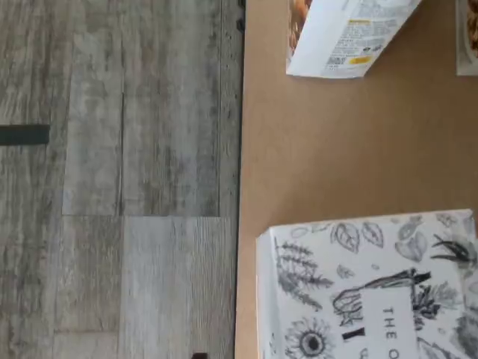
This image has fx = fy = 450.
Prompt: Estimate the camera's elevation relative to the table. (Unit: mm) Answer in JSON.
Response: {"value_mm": 323}

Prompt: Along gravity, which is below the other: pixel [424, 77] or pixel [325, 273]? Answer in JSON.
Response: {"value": "pixel [424, 77]"}

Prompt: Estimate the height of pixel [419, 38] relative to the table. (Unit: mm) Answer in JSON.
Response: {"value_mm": 0}

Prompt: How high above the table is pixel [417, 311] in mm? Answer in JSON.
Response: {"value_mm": 187}

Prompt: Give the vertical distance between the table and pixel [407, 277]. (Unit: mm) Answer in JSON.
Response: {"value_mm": 186}

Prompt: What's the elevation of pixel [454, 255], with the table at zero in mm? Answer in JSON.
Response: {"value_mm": 186}

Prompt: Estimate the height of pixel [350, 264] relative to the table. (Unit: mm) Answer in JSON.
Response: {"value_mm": 185}

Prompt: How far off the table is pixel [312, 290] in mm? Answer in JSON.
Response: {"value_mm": 184}

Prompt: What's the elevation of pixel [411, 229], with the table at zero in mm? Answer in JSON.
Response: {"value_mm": 185}

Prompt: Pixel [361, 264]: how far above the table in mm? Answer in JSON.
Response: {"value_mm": 185}

